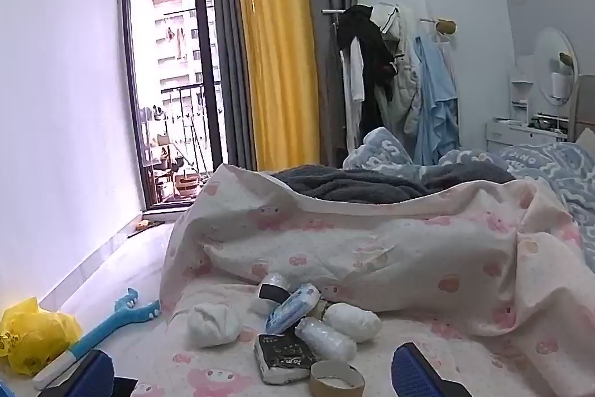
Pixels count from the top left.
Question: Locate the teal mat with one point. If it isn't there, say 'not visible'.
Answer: not visible

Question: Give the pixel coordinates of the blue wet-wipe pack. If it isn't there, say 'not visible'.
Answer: (291, 307)

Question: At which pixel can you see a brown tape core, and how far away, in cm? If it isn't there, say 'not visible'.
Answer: (336, 382), 30 cm

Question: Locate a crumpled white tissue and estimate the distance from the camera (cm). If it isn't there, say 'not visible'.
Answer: (212, 325), 38 cm

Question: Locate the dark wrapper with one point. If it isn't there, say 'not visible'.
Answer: (282, 357)

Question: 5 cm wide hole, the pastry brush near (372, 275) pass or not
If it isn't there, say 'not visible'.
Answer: not visible

